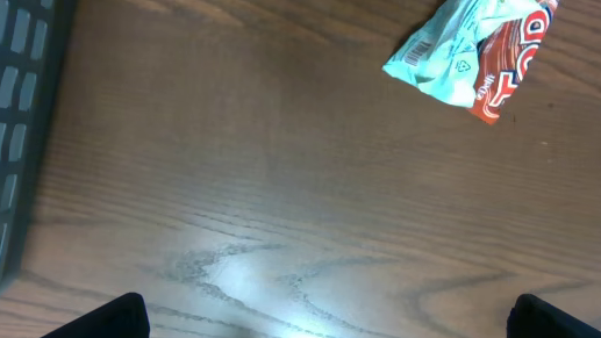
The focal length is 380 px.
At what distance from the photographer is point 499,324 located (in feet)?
1.14

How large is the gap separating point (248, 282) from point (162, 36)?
221mm

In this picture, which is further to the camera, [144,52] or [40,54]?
[144,52]

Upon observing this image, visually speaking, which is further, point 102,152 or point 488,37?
point 102,152

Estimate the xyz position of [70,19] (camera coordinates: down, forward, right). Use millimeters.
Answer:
(-118, 313, -181)

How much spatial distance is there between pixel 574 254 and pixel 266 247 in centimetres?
29.8

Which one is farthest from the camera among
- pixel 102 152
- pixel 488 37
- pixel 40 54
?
pixel 102 152

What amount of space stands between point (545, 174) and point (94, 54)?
41.2 cm

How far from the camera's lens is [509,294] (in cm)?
34.5

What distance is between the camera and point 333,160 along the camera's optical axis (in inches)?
13.11

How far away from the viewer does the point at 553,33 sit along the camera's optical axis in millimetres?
333

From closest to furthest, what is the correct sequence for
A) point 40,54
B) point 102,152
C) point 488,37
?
point 40,54
point 488,37
point 102,152

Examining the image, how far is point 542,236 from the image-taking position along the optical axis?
0.34 meters

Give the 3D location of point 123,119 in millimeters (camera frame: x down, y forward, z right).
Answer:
(-41, 325, -146)

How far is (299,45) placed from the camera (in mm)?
327

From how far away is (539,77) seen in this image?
0.34 meters

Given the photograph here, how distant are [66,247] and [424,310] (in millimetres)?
321

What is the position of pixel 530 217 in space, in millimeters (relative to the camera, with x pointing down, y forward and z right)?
(46, 342, 219)

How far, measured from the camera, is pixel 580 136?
33.9 centimetres

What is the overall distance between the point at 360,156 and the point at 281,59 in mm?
107

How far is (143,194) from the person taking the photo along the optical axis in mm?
329

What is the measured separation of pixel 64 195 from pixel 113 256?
6.4 cm

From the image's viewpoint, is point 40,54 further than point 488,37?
No
